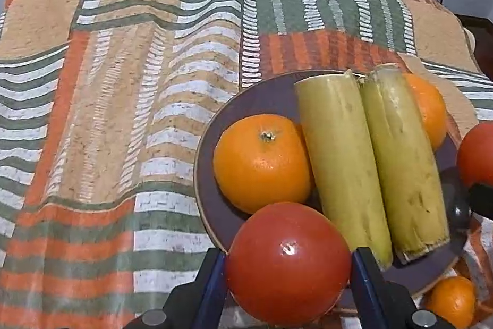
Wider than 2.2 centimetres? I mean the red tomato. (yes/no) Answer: yes
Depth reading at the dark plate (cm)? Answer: 24.7
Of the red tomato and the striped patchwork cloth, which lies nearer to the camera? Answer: red tomato
